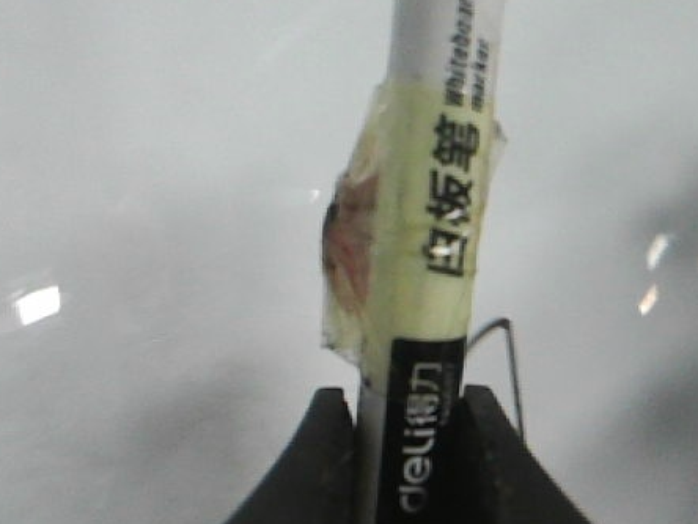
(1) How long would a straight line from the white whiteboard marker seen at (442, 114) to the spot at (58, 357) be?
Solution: 10.5 centimeters.
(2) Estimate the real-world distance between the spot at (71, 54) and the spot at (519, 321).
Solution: 15.5 centimeters.
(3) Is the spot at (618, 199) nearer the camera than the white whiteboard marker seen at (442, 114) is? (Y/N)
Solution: N.
